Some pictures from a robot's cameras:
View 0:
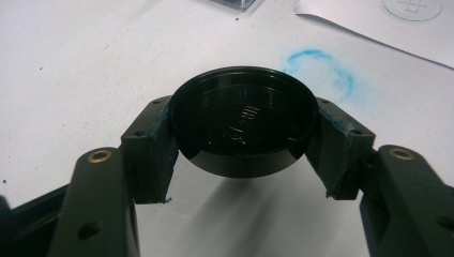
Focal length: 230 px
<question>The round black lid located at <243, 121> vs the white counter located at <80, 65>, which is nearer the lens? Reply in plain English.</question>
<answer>The round black lid is in front.</answer>
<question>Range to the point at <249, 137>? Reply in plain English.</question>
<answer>The camera is 94 millimetres from the point at <249, 137>.</answer>
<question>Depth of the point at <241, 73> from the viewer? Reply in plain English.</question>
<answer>Somewhere near 96 millimetres.</answer>
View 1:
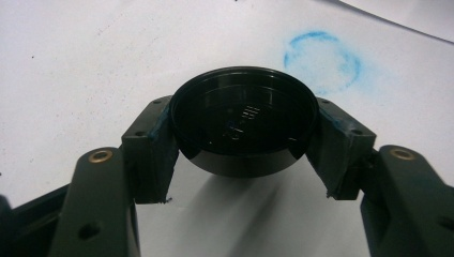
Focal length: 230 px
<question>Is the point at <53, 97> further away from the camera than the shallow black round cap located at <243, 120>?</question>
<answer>Yes</answer>
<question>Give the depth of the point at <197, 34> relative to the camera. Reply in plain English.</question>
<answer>Maybe 170 millimetres.</answer>
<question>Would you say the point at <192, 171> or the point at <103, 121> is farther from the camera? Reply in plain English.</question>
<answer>That's the point at <103, 121>.</answer>
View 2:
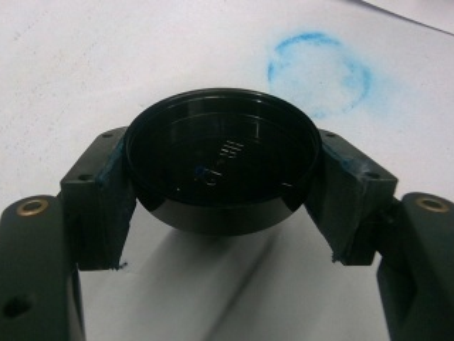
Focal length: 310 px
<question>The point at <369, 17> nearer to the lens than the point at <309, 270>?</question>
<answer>No</answer>
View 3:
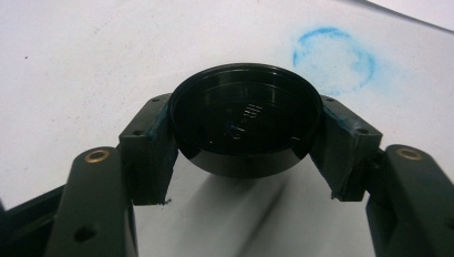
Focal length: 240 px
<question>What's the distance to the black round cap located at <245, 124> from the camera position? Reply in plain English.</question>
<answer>Roughly 95 millimetres.</answer>
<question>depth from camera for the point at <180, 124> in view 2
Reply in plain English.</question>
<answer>I'd estimate 96 millimetres.</answer>
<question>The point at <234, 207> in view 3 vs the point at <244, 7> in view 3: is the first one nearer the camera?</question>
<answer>Yes</answer>
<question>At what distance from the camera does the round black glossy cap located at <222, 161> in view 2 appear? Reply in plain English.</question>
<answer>About 96 millimetres.</answer>
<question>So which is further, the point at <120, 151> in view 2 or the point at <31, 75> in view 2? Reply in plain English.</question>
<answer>The point at <31, 75> in view 2, it's more distant.</answer>
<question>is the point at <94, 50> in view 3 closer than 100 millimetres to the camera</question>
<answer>No</answer>
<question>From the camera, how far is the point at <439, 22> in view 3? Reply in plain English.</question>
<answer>It's about 141 millimetres away.</answer>
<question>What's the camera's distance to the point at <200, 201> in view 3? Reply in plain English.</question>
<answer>The point at <200, 201> in view 3 sits about 119 millimetres away.</answer>
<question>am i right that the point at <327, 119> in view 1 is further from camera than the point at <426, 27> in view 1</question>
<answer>No</answer>
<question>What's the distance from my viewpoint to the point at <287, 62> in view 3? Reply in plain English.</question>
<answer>Roughly 145 millimetres from the viewpoint.</answer>
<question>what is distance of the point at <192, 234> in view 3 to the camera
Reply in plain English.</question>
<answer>It's roughly 114 millimetres from the lens.</answer>
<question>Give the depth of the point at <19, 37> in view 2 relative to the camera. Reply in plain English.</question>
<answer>Around 169 millimetres.</answer>
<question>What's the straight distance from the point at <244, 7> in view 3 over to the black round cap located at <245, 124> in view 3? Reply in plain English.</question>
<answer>Best guess: 112 millimetres.</answer>
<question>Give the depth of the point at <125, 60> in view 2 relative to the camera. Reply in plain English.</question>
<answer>Depth: 157 millimetres.</answer>
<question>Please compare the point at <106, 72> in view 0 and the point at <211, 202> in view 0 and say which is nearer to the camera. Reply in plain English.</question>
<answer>The point at <211, 202> in view 0, by the look of it.</answer>
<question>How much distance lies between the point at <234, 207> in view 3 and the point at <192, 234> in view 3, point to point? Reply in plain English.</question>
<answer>About 23 millimetres, straight-line.</answer>
